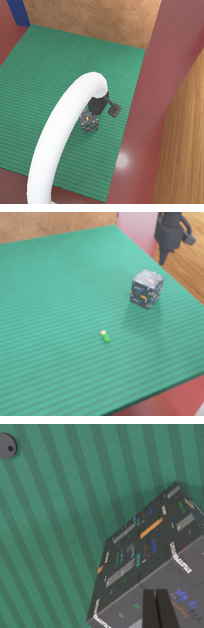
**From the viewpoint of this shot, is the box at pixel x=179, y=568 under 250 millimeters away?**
Yes

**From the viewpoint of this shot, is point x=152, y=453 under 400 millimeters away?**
Yes

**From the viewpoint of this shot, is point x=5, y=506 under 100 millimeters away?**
No

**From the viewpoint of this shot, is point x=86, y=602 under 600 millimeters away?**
Yes

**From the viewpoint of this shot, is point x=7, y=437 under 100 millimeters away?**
No

